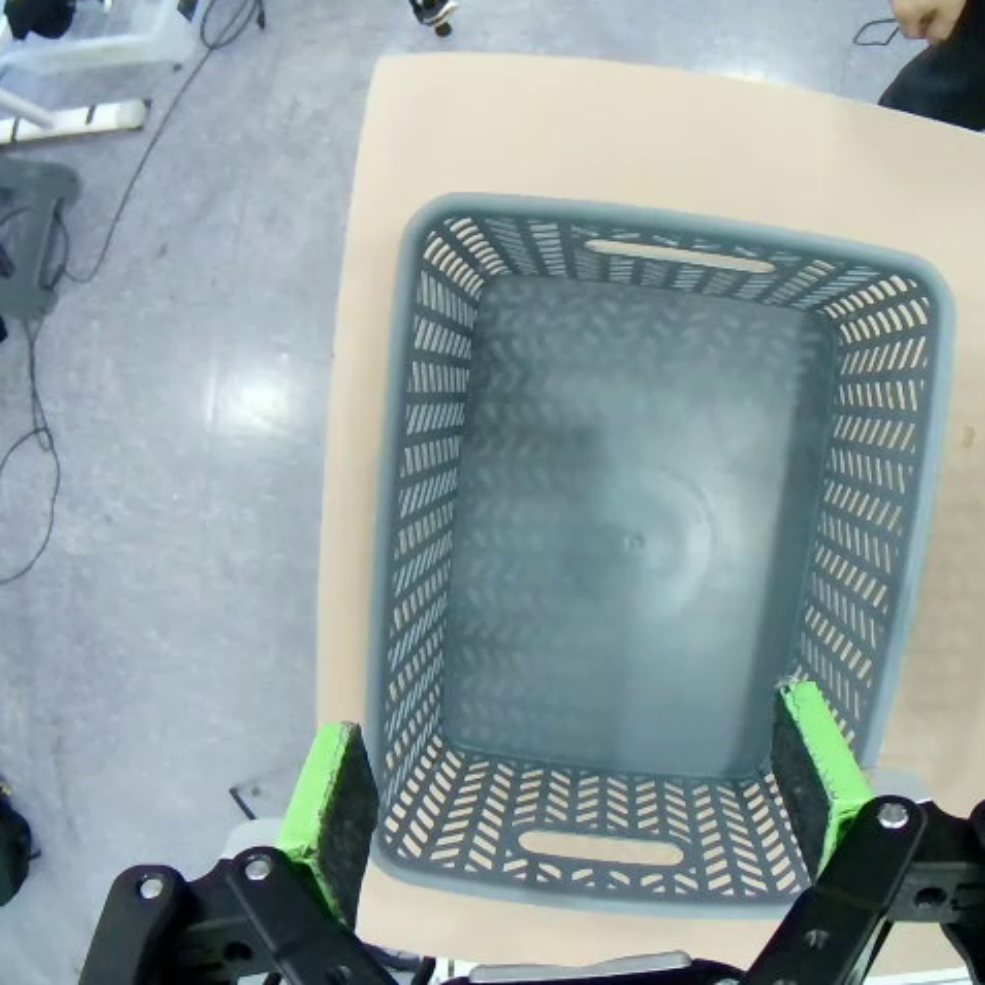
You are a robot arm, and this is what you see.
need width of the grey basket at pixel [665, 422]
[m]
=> Roughly 0.220 m
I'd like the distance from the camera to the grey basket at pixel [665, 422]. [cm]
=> Roughly 40.1 cm
